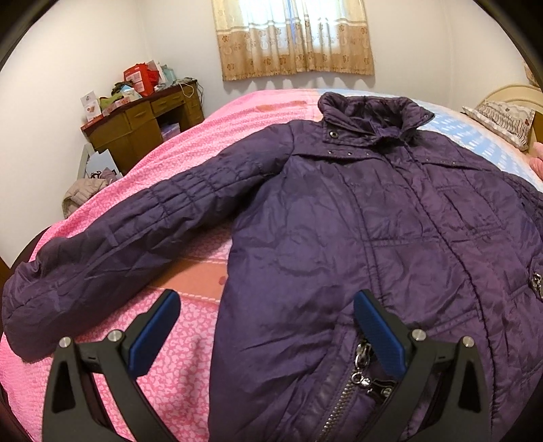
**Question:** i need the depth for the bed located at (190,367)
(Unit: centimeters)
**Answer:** 11.2 centimeters.

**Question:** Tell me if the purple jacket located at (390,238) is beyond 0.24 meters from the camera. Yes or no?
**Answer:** No.

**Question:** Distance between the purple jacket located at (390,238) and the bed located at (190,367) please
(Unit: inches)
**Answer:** 6.7 inches.

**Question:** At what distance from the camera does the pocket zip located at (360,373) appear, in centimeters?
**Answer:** 8.1 centimeters.

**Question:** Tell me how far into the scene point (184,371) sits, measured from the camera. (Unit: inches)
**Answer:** 4.4 inches.

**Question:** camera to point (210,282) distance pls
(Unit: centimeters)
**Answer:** 15.4 centimeters.

